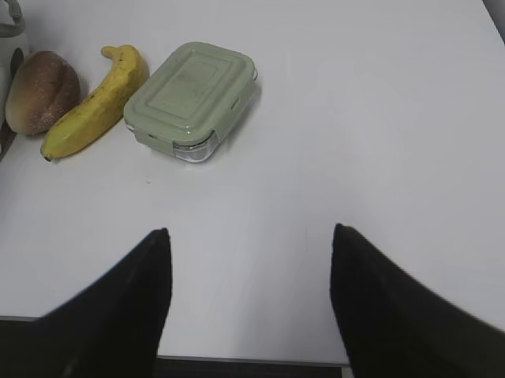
Input: Tell me the sideways offset of the lunch box at (193, 98) relative to the end effector.
A) 2.1 inches right B) 2.1 inches left
Output: B
Input: Robot, how far forward along the tool axis is the lunch box at (193, 98) from your fingertips?
A) 11.4 inches B) 4.0 inches C) 6.8 inches
Output: A
